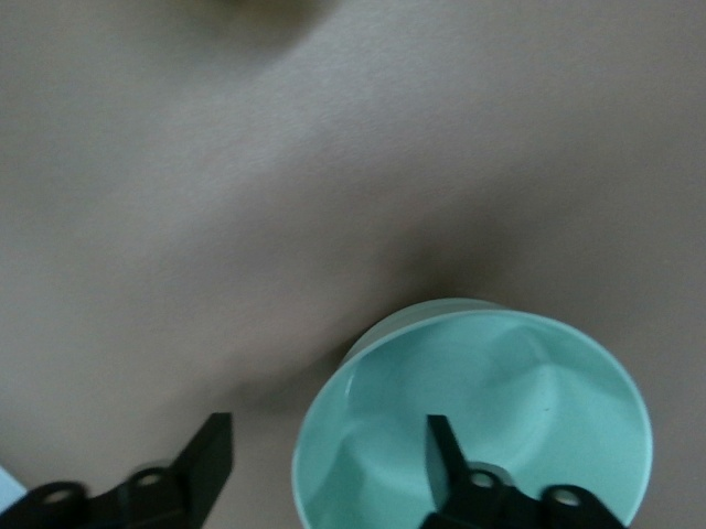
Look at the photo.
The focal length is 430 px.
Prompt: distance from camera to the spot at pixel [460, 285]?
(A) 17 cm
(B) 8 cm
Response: A

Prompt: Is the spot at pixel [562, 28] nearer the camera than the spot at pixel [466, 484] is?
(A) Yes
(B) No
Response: B

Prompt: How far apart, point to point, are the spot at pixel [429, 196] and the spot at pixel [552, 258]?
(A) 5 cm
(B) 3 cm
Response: A

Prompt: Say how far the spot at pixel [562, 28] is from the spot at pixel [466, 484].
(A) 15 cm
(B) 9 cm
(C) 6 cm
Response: A

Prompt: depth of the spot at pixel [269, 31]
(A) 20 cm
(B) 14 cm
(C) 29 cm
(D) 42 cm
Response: B

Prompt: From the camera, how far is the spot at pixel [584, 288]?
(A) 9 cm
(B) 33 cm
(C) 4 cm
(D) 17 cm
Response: D

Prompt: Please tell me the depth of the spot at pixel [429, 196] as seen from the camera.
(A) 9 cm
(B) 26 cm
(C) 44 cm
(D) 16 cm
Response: D

